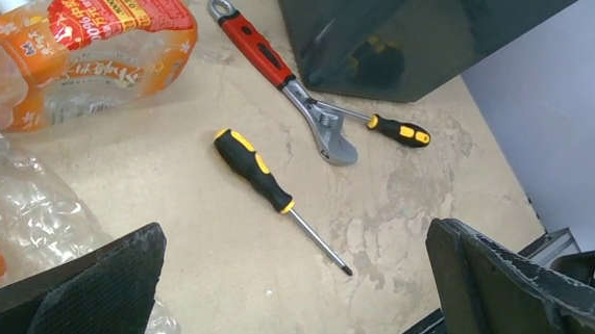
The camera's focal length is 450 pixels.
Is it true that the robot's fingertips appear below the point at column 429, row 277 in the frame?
no

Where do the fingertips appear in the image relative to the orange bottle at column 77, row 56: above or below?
below

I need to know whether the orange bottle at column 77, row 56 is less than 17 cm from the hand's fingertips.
no

